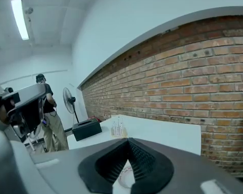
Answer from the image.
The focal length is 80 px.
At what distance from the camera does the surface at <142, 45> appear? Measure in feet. 2.2
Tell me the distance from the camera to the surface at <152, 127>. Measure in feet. 1.7
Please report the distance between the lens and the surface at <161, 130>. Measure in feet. 1.4
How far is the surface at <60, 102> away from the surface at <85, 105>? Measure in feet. 3.1
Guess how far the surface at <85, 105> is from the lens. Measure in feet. 9.0
